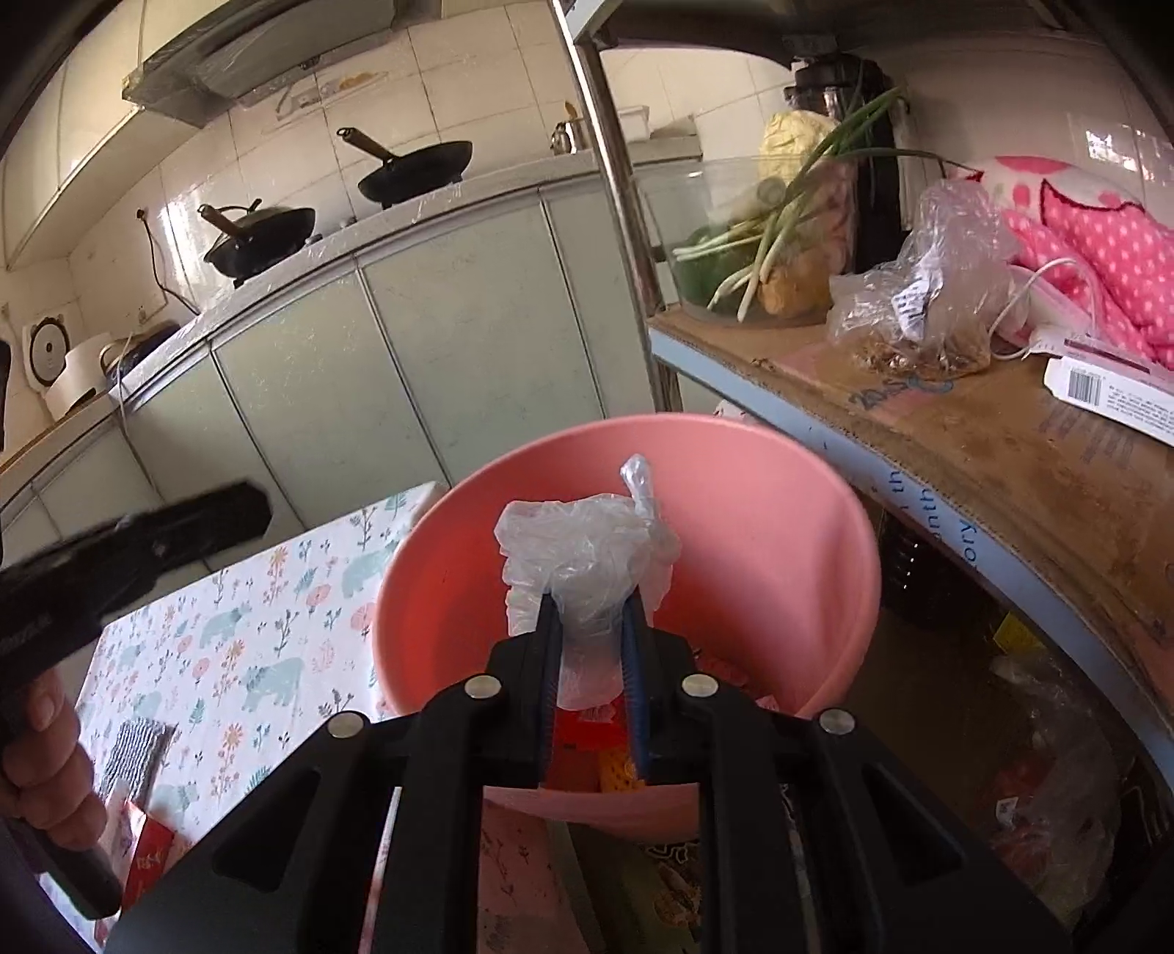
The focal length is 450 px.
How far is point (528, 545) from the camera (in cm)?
12.6
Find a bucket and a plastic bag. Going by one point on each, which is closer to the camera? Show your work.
Bucket: at (776, 574), depth: about 25.6 cm
Plastic bag: at (588, 551), depth: about 12.1 cm
Compare the depths: 12.1 < 25.6
Answer: plastic bag
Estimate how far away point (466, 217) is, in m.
0.764
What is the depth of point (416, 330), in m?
0.847
